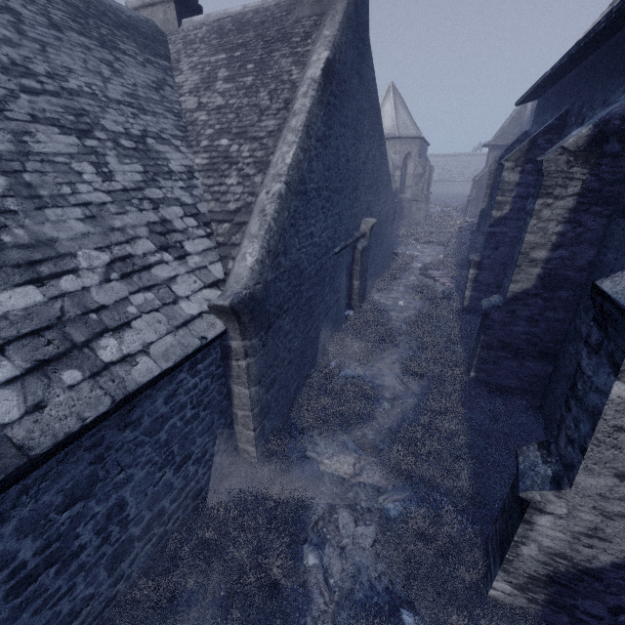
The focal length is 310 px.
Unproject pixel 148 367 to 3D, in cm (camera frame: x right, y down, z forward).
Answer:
(-173, 58, 330)

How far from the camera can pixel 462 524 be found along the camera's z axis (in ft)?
14.0

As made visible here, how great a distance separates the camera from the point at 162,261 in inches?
169

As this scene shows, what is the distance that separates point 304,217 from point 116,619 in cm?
606

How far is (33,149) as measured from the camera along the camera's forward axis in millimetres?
3975

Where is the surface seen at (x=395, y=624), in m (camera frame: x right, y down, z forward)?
(0.95, 3.59, 3.60)

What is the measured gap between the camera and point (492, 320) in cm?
647

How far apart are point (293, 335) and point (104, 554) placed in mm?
4011

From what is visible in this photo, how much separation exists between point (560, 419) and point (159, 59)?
11.3m

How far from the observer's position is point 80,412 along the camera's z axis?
8.84ft

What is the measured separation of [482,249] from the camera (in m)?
9.84

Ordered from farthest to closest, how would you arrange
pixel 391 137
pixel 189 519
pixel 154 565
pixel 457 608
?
pixel 391 137
pixel 189 519
pixel 154 565
pixel 457 608

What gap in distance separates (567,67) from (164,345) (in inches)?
437

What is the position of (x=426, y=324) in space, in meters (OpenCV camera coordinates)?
(3.70, 0.40, 10.16)

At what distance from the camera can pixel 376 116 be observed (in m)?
10.4

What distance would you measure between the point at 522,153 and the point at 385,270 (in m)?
7.57

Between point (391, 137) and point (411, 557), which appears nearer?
point (411, 557)

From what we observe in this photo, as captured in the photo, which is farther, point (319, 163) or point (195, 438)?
point (319, 163)

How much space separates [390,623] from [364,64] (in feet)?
38.3

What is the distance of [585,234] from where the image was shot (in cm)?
538

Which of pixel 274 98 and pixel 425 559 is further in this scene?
pixel 274 98

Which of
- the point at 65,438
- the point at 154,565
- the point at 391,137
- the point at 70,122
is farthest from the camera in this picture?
the point at 391,137

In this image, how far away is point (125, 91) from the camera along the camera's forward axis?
620cm
